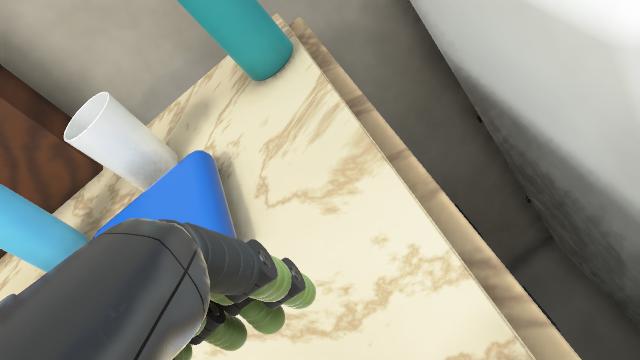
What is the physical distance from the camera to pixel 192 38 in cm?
78.7

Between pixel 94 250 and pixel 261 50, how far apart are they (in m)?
0.52

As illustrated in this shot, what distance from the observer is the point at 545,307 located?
1225mm

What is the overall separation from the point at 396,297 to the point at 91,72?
0.60m

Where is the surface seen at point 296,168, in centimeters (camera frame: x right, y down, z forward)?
(-2.2, -1.1, 50.9)

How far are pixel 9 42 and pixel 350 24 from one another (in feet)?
1.57

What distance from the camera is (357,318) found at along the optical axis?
371 millimetres

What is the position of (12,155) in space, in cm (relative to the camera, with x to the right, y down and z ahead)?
(-40.8, -3.2, 72.3)

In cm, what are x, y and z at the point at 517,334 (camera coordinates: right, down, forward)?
(11.9, 9.3, 32.7)

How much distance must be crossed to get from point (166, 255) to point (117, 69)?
72.8cm

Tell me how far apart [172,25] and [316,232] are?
465 millimetres

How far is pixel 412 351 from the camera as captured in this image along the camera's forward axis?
0.33 m

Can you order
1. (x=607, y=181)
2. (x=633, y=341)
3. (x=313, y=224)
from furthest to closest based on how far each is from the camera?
(x=633, y=341) → (x=607, y=181) → (x=313, y=224)

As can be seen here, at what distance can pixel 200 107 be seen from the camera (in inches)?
27.83

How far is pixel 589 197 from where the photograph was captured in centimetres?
67.9

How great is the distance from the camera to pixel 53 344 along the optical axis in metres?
0.09

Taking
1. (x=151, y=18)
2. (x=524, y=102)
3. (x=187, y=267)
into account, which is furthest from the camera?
(x=151, y=18)

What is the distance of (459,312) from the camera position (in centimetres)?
33.0

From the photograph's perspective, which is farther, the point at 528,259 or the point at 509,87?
the point at 528,259

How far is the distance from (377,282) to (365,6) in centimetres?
57.2

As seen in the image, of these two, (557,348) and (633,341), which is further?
(633,341)

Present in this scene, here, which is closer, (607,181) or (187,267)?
(187,267)

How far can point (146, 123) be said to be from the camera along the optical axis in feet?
2.76
